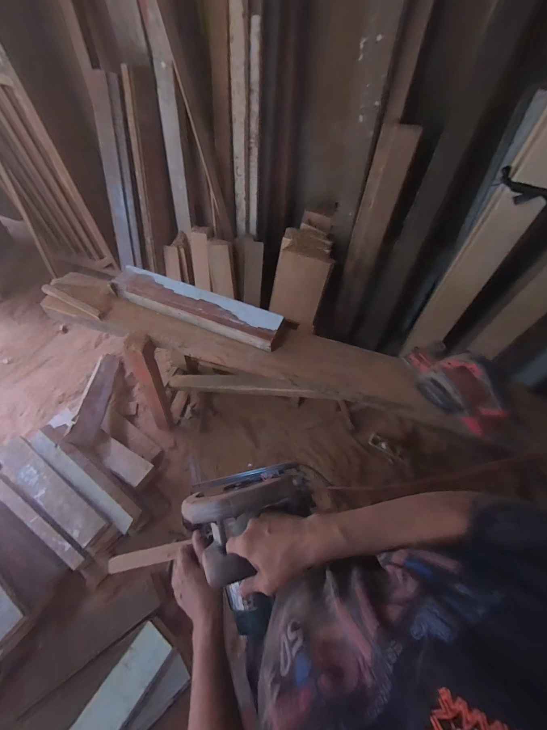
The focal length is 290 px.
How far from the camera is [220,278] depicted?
4.308 feet

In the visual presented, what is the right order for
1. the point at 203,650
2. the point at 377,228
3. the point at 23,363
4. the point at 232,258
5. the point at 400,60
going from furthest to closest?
the point at 23,363
the point at 232,258
the point at 377,228
the point at 400,60
the point at 203,650

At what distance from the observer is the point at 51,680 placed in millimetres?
914

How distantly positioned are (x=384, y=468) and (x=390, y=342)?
1.892 feet

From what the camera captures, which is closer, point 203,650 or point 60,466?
point 203,650

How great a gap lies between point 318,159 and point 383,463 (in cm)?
128.8

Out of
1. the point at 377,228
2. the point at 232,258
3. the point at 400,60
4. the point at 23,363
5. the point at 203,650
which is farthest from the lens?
the point at 23,363

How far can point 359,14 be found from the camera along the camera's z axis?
30.88 inches

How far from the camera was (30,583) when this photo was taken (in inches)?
41.38

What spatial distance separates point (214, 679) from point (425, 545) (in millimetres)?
344

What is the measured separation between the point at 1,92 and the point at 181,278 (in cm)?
91.5

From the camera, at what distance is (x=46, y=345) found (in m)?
1.61

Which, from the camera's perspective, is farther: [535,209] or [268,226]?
[268,226]

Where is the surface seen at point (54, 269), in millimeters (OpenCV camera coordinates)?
(-1276, -557, 1716)

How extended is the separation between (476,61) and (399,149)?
238 millimetres

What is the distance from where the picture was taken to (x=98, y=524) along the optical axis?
3.568ft

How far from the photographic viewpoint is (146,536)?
1193 millimetres

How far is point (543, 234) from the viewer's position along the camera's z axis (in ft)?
3.39

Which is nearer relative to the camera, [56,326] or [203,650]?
[203,650]

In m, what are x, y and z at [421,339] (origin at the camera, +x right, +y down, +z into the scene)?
(0.613, -0.106, 1.222)

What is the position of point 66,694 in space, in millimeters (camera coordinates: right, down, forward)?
(-645, 1024, 916)

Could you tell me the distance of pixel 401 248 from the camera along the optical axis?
114.8 centimetres

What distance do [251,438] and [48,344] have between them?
4.073 feet
